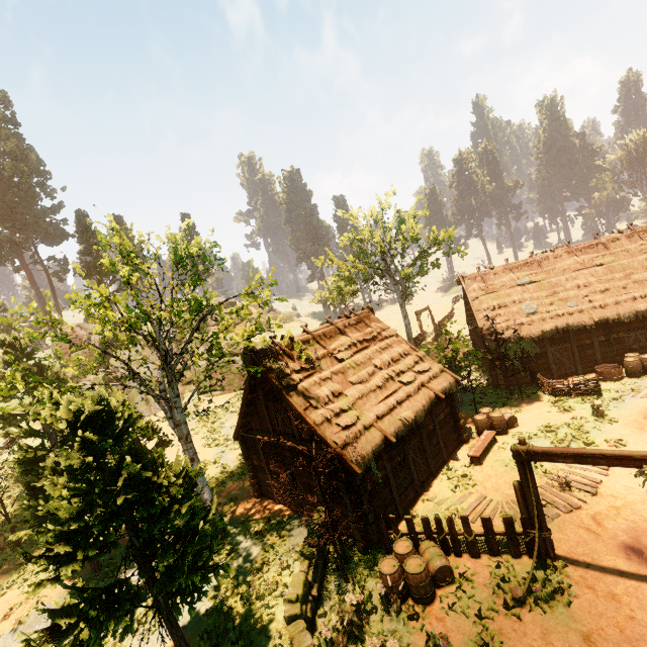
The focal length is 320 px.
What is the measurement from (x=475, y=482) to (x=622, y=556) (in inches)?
193

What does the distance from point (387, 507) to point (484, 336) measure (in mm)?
13830

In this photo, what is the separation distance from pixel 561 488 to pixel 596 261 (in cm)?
1689

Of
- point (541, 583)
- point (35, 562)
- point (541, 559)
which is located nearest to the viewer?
point (35, 562)

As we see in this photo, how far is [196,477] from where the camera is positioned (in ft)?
31.4

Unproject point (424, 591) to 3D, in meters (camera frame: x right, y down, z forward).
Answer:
(2.84, 7.58, 9.13)

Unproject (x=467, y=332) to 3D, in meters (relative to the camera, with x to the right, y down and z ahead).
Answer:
(18.61, 1.11, 41.78)

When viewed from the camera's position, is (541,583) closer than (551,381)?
Yes

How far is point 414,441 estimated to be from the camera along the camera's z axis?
14.4 m

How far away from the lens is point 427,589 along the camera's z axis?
30.0 feet

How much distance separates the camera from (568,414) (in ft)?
54.1

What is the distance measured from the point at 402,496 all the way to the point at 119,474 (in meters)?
10.2

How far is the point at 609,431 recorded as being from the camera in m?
14.5

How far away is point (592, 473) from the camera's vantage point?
12.4 meters

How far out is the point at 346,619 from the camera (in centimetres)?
863

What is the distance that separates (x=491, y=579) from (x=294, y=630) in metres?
5.71

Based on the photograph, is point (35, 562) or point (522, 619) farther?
point (522, 619)

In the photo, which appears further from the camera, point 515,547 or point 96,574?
point 96,574

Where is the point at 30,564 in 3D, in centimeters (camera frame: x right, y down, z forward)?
(-1587, 1308, 1755)

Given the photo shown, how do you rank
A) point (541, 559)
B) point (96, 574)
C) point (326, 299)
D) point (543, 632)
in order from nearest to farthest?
point (543, 632) → point (541, 559) → point (96, 574) → point (326, 299)

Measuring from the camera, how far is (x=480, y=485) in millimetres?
13359

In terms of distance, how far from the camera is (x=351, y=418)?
40.8ft

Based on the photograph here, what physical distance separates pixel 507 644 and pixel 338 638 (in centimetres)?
417
